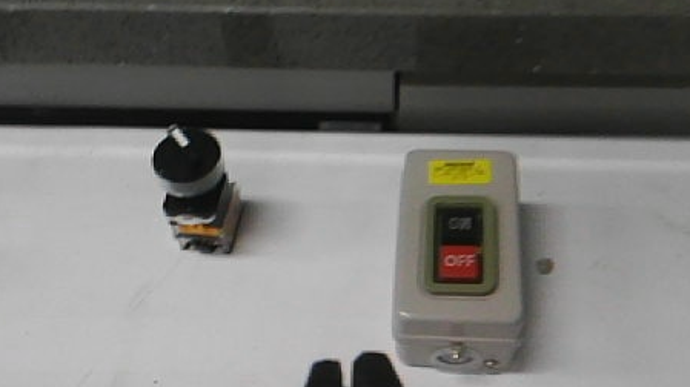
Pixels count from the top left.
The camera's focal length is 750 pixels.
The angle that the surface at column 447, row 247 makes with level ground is 4°.
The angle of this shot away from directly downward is 39°.
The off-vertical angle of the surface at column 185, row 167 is 76°.
